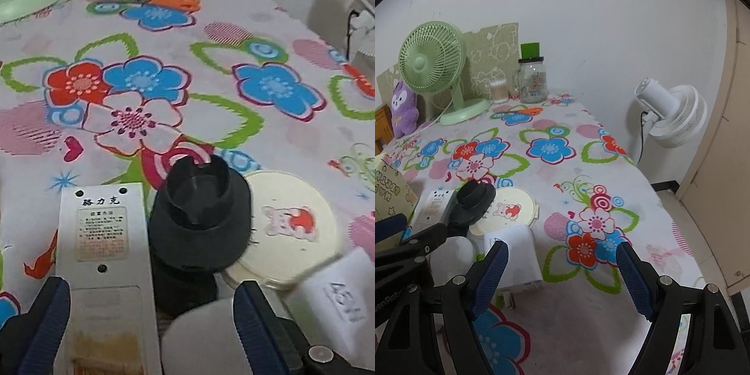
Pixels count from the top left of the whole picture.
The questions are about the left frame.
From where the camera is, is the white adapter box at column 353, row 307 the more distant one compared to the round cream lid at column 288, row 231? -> no
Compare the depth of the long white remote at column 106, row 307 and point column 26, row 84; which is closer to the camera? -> the long white remote at column 106, row 307
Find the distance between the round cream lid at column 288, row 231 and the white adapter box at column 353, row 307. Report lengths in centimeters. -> approximately 5.7 cm
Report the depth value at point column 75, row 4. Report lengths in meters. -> approximately 0.372 m
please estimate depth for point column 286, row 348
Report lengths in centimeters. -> approximately 7.8 cm
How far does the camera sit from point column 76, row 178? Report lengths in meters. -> approximately 0.200 m
